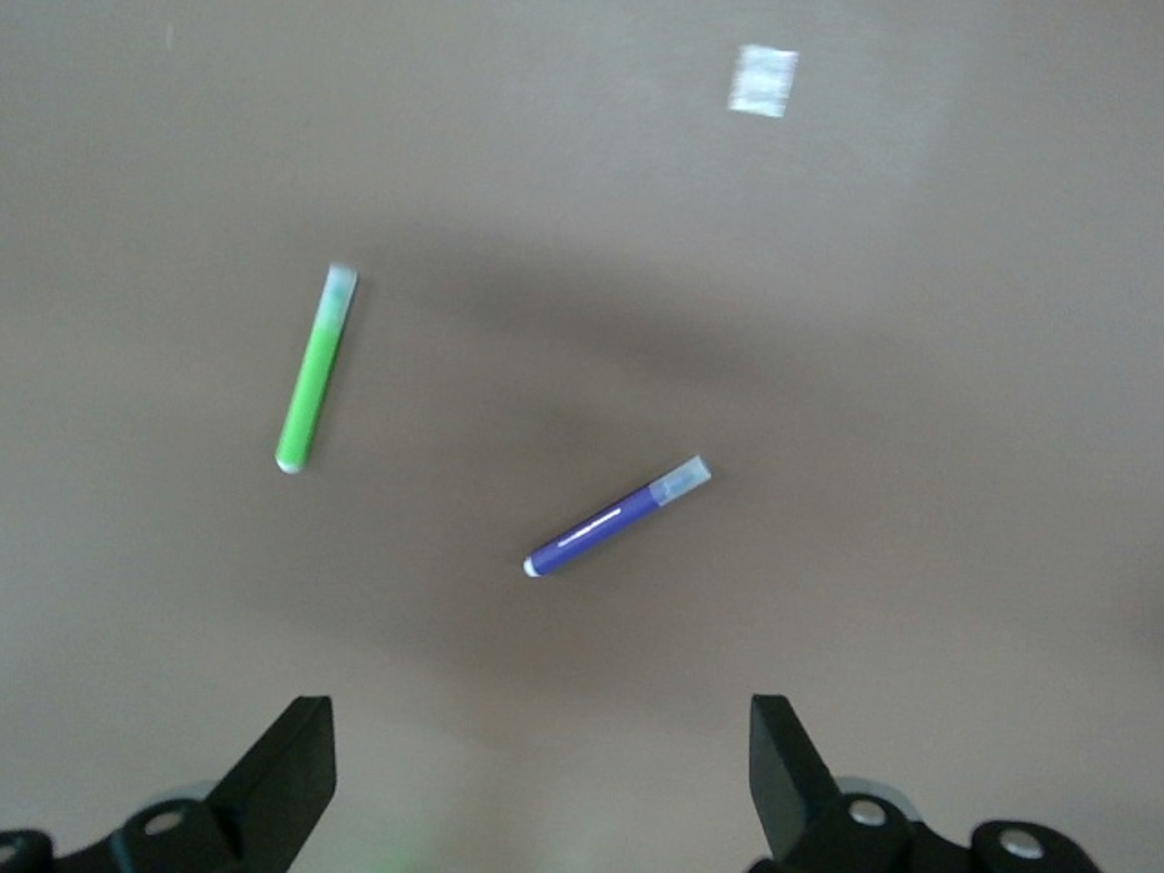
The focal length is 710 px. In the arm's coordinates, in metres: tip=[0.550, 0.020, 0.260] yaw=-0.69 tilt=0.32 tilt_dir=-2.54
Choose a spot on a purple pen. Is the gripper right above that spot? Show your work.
Purple pen: at (615, 519)
Going straight down, the gripper lands at: (610, 367)
Offset right in the image ≈ 0.004 m
Offset up in the image ≈ -0.085 m
Image right, in the arm's axes = (cos(yaw), sin(yaw)) = (cos(-0.69), sin(-0.69)) = (0.771, -0.637)
Image up, in the arm's axes = (-sin(yaw), cos(yaw)) = (0.637, 0.771)
Move = offset right * image right + offset up * image up = 0.004 * (0.771, -0.637) + (-0.085) * (0.637, 0.771) = (-0.051, -0.068) m
New position = tip + move = (0.550, 0.020) + (-0.051, -0.068) = (0.499, -0.048) m
Distance to move = sqrt((-0.051)^2 + (-0.068)^2) = 0.085 m
Lined up (within 0.02 m)? 0.085 >= 0.02, so no
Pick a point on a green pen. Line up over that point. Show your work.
Green pen: at (313, 371)
Going straight down, the gripper lands at: (610, 367)
Offset right in the image ≈ -0.174 m
Offset up in the image ≈ 0.003 m
Image right, in the arm's axes = (cos(yaw), sin(yaw)) = (cos(-0.69), sin(-0.69)) = (0.771, -0.637)
Image up, in the arm's axes = (-sin(yaw), cos(yaw)) = (0.637, 0.771)
Move = offset right * image right + offset up * image up = -0.174 * (0.771, -0.637) + 0.003 * (0.637, 0.771) = (-0.132, 0.113) m
New position = tip + move = (0.550, 0.020) + (-0.132, 0.113) = (0.418, 0.133) m
Distance to move = sqrt((-0.132)^2 + 0.113^2) = 0.174 m
Lined up already (within 0.02 m)? 0.174 >= 0.02, so no
